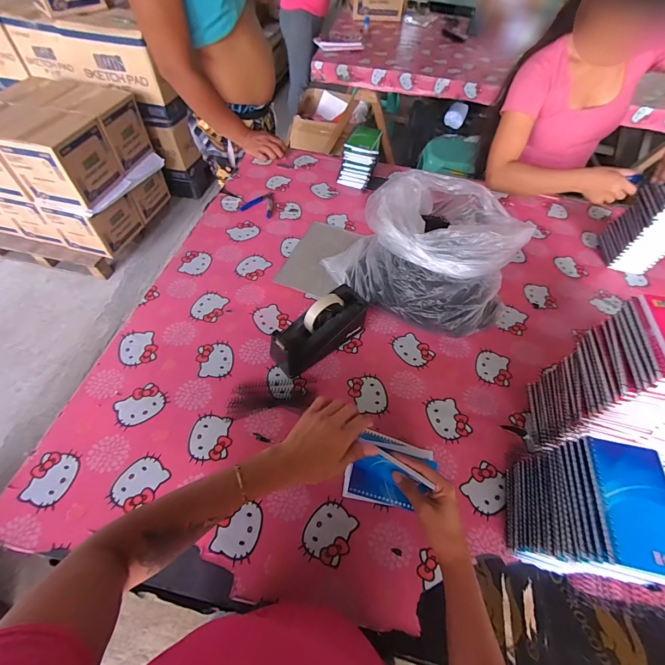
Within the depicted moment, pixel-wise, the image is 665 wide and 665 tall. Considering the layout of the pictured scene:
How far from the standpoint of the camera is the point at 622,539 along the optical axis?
0.348 m

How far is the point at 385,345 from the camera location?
739 millimetres

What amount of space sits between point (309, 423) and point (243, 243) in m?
0.614

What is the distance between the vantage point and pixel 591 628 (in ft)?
1.607

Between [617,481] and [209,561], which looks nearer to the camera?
[617,481]

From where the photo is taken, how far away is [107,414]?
0.614 meters

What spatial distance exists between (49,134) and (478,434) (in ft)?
8.028

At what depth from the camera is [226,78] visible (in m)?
1.052

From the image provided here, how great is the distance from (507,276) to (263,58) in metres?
1.057

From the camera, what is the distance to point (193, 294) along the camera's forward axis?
79.3 cm

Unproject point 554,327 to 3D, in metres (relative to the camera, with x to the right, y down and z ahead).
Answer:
(0.531, -0.012, 0.797)

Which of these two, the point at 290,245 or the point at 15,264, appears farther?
the point at 15,264

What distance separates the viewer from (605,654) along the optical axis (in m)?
0.476

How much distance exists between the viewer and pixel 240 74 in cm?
107.1

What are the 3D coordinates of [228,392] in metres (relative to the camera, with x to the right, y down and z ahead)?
(-0.204, 0.117, 0.652)

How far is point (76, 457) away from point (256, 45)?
4.108 feet

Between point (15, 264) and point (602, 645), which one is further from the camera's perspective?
point (15, 264)

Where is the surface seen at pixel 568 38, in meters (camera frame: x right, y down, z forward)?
(0.626, -0.778, 0.884)

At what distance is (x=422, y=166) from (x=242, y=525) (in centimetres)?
196.4

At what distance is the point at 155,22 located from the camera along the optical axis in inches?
34.83

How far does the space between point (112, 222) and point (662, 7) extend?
2.312 m

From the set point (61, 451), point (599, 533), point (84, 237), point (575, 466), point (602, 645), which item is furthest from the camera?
point (84, 237)

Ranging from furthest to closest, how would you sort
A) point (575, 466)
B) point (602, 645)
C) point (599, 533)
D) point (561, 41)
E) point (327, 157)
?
point (327, 157) → point (561, 41) → point (602, 645) → point (575, 466) → point (599, 533)
